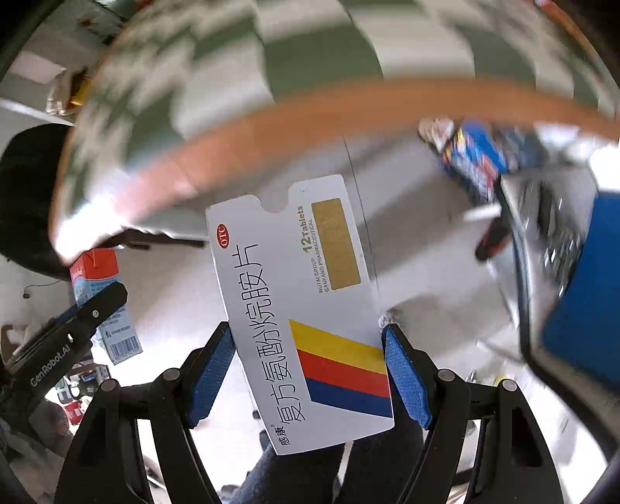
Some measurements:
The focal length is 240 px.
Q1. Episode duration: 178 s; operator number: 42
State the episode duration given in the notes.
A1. 178 s

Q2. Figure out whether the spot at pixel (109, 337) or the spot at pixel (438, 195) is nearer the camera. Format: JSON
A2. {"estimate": "spot at pixel (109, 337)"}

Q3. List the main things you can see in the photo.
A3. A medicine box, a black gripper with blue pads, a checkered surface with a brown edge, a smaller red, white and blue box, a tiled floor and some blurry clutter are in view.

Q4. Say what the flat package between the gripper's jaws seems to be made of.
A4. It seems to be made of thin printed cardboard.

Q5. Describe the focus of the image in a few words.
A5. Held box sharp, surroundings blurry

